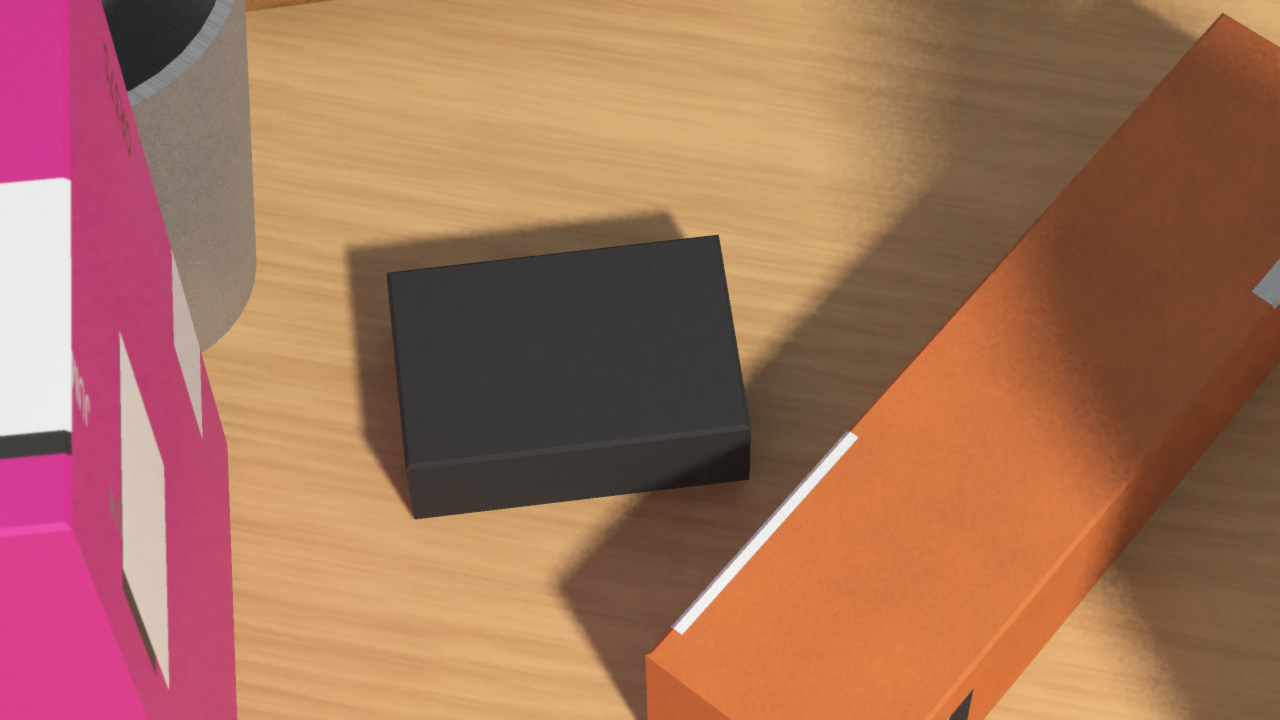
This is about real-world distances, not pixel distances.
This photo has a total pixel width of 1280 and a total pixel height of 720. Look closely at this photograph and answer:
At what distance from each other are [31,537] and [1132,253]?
0.24 meters

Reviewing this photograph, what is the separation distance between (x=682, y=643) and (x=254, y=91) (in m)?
0.17

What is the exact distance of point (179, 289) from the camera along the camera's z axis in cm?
51.0

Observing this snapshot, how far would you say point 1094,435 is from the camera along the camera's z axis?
521mm

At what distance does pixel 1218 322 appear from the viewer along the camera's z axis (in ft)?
1.75

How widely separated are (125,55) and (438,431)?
0.10 m

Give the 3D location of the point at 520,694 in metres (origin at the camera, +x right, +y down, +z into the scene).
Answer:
(-0.022, 0.061, 0.539)

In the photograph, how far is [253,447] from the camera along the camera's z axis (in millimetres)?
566

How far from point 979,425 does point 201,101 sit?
0.15m

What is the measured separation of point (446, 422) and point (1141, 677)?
0.14 meters

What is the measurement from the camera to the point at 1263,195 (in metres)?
0.55

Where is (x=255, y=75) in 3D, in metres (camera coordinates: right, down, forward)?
(-0.079, -0.059, 0.610)

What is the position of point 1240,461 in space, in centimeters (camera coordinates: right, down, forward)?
(11.4, 1.9, 56.1)

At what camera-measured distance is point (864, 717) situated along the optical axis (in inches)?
19.49

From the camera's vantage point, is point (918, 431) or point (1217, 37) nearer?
point (918, 431)

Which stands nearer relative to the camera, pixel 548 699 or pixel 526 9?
pixel 548 699

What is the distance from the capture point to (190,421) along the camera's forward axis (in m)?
0.51

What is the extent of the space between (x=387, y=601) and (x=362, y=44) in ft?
0.42

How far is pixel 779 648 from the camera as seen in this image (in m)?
0.50

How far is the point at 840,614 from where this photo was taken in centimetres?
50.5

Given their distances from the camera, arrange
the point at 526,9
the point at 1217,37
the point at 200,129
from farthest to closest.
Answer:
the point at 526,9, the point at 1217,37, the point at 200,129

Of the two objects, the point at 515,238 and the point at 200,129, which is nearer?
the point at 200,129

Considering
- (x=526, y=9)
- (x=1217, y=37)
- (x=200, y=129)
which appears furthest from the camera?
(x=526, y=9)
